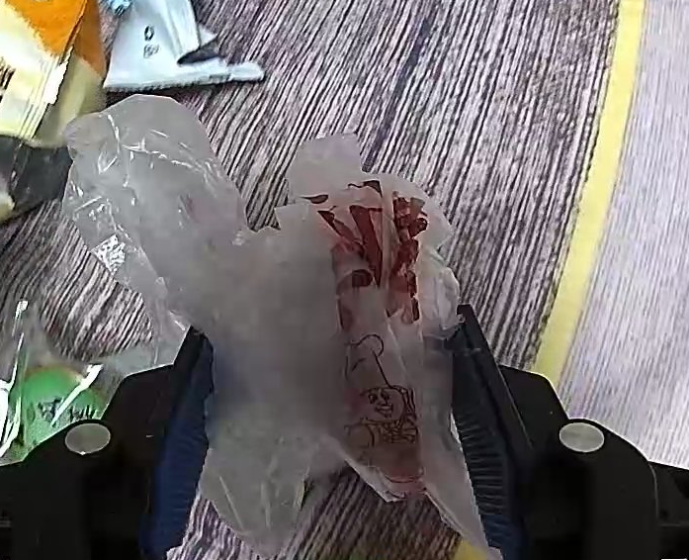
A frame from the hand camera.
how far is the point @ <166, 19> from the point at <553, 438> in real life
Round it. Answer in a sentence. The point at <553, 438> and the point @ <166, 19> are 9 inches apart.
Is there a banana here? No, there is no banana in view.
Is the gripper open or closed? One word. Open
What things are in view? A crumpled translucent plastic bag with red print between two gripper jaws, an orange and cream package, a pale wrapper, and a round green item in clear plastic, on a streaked surface with a yellow stripe.
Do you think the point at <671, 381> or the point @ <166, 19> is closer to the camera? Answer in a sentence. Measured from the camera, the closer of the point at <671, 381> and the point @ <166, 19> is the point at <671, 381>.
